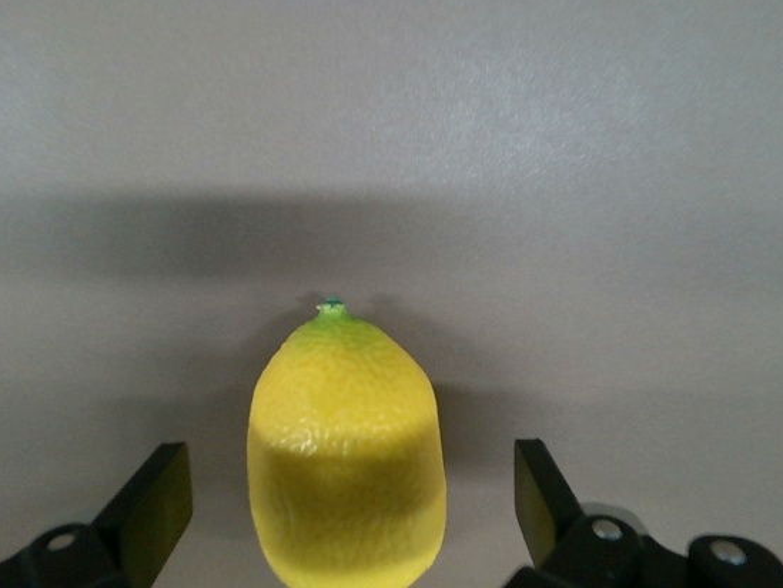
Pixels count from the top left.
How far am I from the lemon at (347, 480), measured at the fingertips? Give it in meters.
about 0.021 meters

